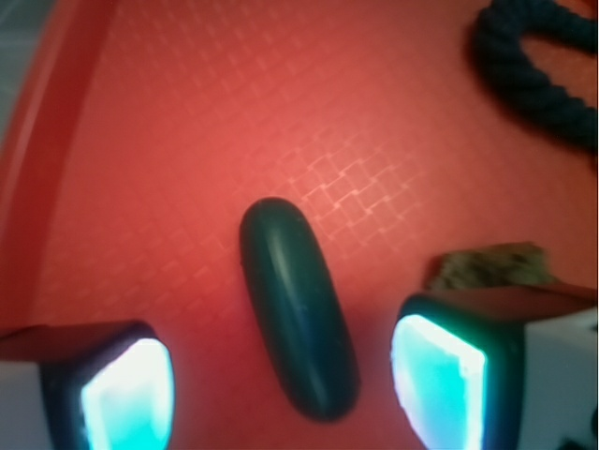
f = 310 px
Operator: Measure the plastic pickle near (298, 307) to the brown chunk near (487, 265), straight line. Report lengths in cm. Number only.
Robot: 5.8
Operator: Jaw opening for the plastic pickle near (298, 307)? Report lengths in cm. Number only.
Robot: 2.4
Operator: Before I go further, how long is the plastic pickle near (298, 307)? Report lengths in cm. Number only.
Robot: 6.9
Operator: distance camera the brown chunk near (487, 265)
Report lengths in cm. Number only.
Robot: 9.0
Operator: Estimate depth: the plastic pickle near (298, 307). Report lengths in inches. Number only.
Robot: 3.4
